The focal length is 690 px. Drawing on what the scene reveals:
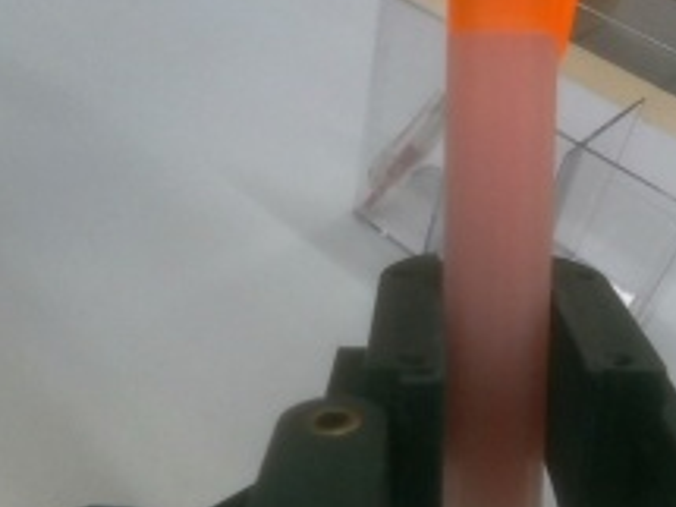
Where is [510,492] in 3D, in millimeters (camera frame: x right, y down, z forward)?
(22, 30, 84)

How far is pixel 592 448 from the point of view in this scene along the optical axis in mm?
71

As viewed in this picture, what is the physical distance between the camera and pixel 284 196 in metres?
0.30

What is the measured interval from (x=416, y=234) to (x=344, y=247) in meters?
0.03

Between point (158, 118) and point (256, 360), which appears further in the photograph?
point (158, 118)

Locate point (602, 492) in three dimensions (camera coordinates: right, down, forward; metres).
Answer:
(0.029, 0.026, 0.072)

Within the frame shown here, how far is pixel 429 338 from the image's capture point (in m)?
0.08

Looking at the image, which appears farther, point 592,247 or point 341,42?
point 341,42

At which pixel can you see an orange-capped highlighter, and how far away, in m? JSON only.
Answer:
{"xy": [501, 231], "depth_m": 0.081}

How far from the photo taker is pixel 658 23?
2.18 metres

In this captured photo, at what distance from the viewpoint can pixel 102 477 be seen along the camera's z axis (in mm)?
206

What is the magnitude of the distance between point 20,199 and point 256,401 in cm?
13.3

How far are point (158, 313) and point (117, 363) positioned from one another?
0.080 ft

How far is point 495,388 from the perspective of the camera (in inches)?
3.31

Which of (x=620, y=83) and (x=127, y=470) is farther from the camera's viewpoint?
(x=620, y=83)

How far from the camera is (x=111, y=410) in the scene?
0.728 ft

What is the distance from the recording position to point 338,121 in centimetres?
35.2

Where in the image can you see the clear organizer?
[611,155]
